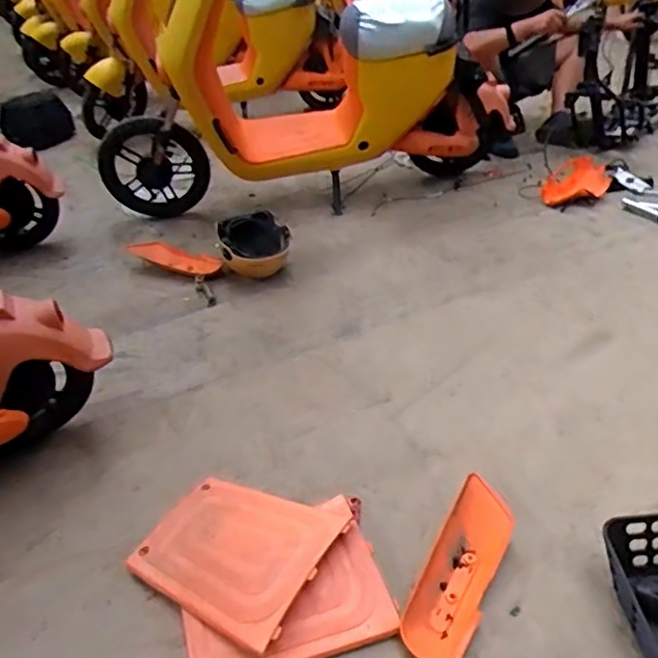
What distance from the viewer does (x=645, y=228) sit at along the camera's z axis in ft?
6.449

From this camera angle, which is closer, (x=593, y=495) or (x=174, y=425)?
(x=593, y=495)

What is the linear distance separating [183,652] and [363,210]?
64.97 inches

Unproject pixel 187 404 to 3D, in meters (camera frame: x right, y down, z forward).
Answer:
(-0.329, 0.176, 1.352)

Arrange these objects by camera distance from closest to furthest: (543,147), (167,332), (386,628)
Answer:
1. (386,628)
2. (167,332)
3. (543,147)

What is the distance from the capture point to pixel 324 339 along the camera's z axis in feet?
5.191

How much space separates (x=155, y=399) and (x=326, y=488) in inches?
20.64

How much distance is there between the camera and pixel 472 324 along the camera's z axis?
1.634 m

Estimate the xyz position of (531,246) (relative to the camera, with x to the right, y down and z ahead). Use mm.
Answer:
(664, -271, 1911)

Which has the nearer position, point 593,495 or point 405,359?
point 593,495

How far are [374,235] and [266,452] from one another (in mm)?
1023

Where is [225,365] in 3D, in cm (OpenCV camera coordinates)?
(-27.4, 9.6, 154.0)

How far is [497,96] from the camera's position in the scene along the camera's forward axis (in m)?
2.117

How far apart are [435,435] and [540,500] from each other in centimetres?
25.4

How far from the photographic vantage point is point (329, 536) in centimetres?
101.0

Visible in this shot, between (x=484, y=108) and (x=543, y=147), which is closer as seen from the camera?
(x=484, y=108)

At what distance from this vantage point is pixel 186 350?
1629 millimetres

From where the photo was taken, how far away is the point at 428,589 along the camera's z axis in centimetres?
98.6

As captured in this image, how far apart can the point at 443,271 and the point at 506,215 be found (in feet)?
1.464

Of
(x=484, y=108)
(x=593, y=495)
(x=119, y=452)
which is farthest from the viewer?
(x=484, y=108)

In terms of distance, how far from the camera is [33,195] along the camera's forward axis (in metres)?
2.012

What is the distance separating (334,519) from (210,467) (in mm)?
340

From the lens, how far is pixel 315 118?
85.09 inches
